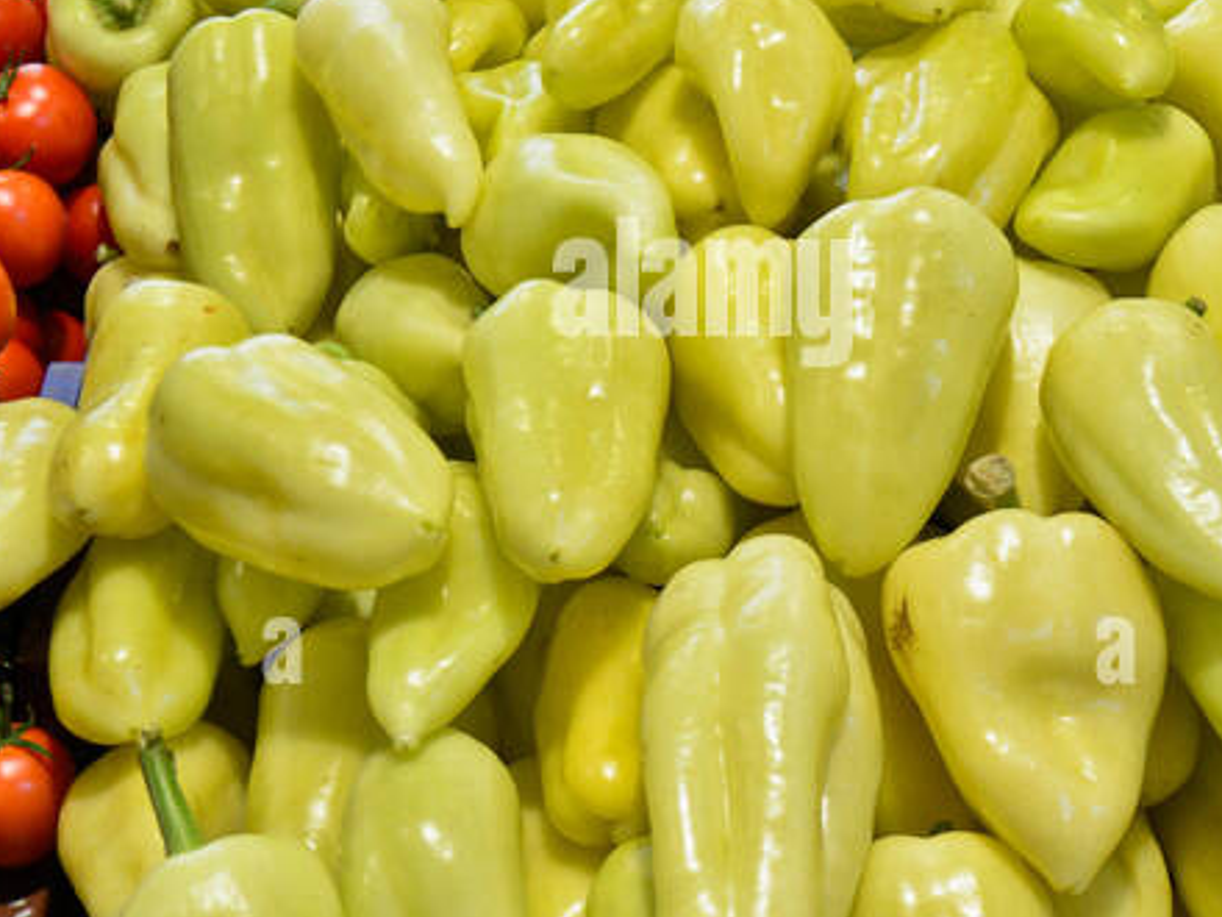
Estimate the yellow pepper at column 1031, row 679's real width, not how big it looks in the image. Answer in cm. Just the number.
6
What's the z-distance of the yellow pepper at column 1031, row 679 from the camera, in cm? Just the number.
56
